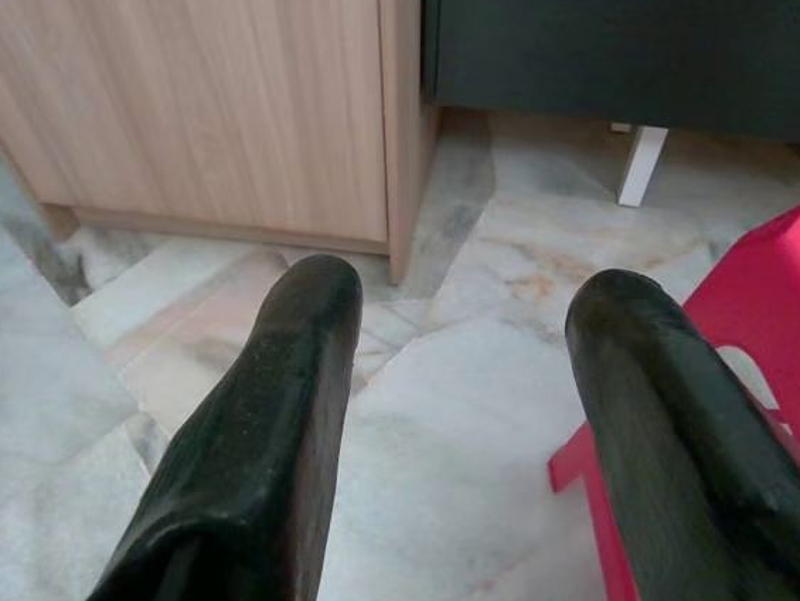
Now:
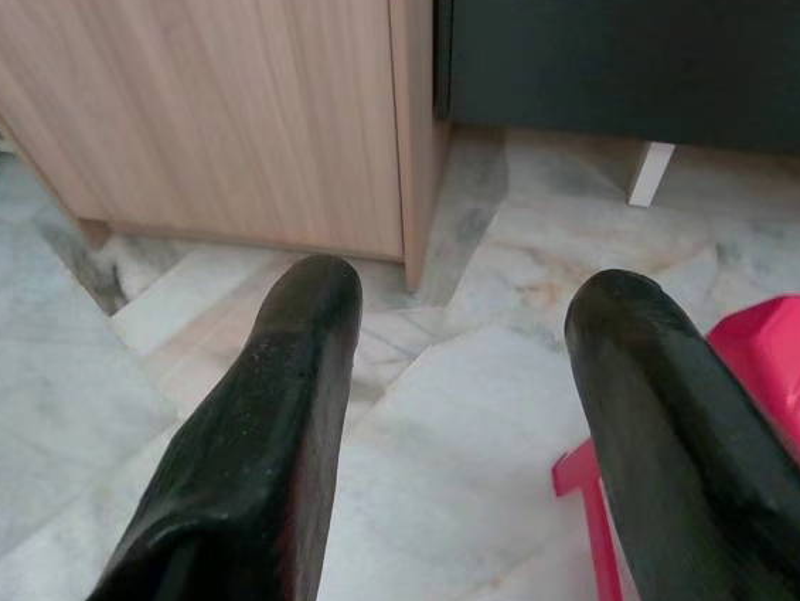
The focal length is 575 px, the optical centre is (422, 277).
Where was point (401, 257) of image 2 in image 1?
[386, 249]
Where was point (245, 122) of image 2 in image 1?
[225, 85]
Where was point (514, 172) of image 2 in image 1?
[502, 173]
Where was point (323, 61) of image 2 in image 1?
[309, 12]
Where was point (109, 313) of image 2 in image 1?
[70, 304]
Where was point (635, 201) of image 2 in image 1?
[624, 201]
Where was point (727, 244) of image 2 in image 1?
[719, 243]
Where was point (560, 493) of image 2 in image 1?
[556, 490]
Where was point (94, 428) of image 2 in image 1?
[43, 421]
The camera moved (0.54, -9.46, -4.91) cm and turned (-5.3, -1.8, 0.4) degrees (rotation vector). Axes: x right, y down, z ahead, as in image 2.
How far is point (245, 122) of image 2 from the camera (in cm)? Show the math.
In image 1: (225, 85)
Lens distortion: small
Without the rotation = (225, 85) rotated by (5.3, 1.8, -0.4) degrees = (237, 28)
Parallax in y = 28 - 122 = -94 px
Pixels from centre = 28 - 277 = -249 px
Depth = (focal length · move down - pixels from centre · move ahead) / parallax = (575 · (-9.46) - (-249) · (-4.91)) / (-94) = (-5439.5 - 1222.59) / (-94) = -6662.09 / (-94) = 70.9 cm
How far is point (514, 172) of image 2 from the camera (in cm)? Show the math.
In image 1: (502, 173)
Lens distortion: small
Without the rotation = (502, 173) rotated by (5.3, 1.8, -0.4) degrees = (522, 116)
Parallax in y = 116 - 172 = -56 px
Pixels from centre = 116 - 277 = -161 px
Depth = (focal length · move down - pixels from centre · move ahead) / parallax = (575 · (-9.46) - (-161) · (-4.91)) / (-56) = (-5439.5 - 790.51) / (-56) = -6230.01 / (-56) = 111.3 cm
